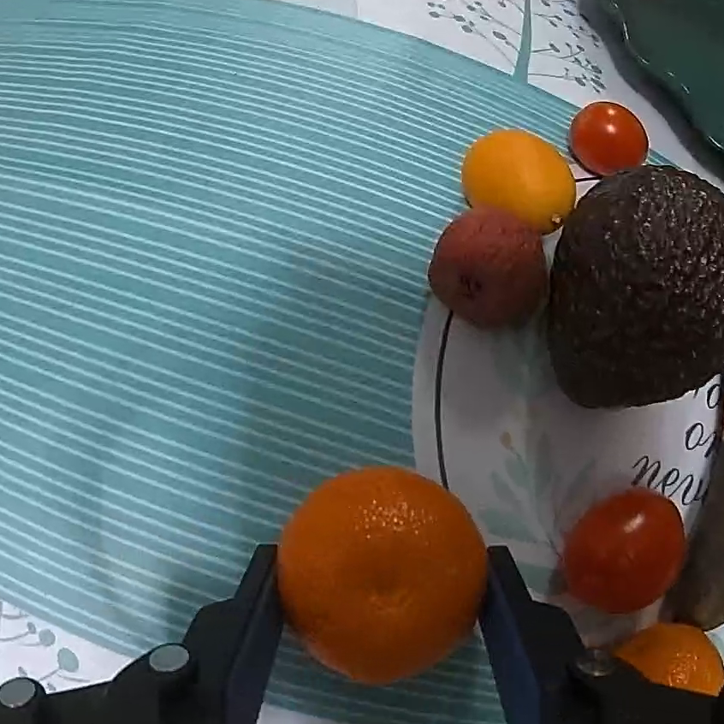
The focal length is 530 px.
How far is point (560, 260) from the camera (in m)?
0.124
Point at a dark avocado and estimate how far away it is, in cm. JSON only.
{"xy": [655, 279], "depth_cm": 10.3}
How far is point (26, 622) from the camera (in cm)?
11.1
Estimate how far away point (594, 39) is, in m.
0.185
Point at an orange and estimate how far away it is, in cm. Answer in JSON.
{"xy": [379, 557], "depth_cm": 9.8}
